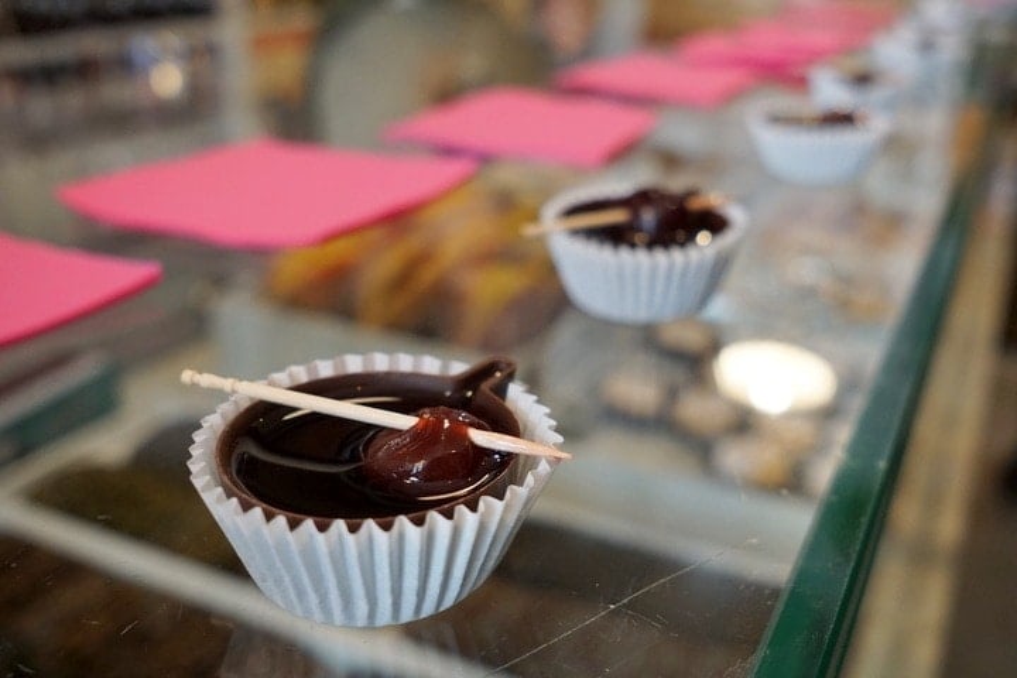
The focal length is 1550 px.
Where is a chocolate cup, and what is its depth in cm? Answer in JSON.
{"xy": [367, 384], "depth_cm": 27.4}
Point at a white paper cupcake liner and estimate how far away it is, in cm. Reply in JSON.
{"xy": [375, 551], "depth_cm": 23.2}
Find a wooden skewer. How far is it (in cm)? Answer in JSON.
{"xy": [359, 413], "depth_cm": 25.1}
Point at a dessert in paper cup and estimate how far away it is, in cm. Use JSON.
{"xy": [369, 489], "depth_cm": 24.5}
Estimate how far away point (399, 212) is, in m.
0.440
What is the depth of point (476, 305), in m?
0.385
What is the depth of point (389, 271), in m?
0.403
